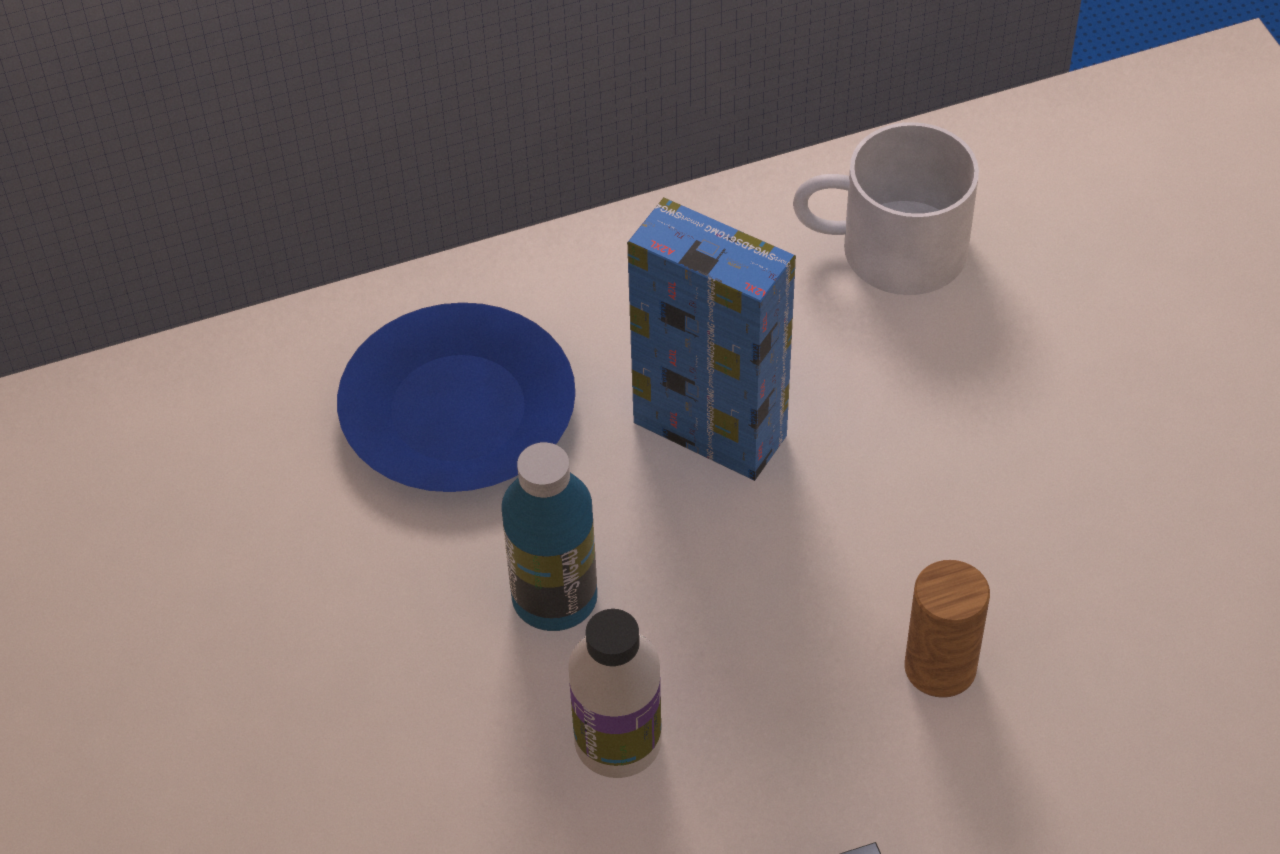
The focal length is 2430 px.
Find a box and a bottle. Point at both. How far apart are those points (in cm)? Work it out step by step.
Box: pixel (710, 336), depth ≈ 147.5 cm
Bottle: pixel (615, 696), depth ≈ 137.0 cm
Offset across the image ≈ 21.5 cm
Depth offset = 147.5 - 137.0 = 10.5 cm
Straight-line distance = √(offset across the image² + depth offset²) = √(21.5² + 10.5²) = 23.9 cm
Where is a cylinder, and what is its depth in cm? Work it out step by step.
Pixel: (946, 628)
Edge pixels: (910, 623), (983, 633)
Size in pixels = √((983 - 910)² + (633 - 623)²) = 74 px
Actual size ≈ 4.3 cm
Distance = focal length · actual size / size in pixels = 2430 · 4.3 / 74 = 141.2 cm
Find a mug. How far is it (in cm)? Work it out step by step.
Pixel: (905, 184)
Edge pixels: (848, 262), (962, 140)
Size in pixels = √((962 - 848)² + (262 - 140)²) = 167 px
Actual size ≈ 11.2 cm
Distance = focal length · actual size / size in pixels = 2430 · 11.2 / 167 = 163.0 cm
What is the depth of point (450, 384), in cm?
161.4
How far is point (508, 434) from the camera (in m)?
1.59
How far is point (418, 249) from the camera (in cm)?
207.5
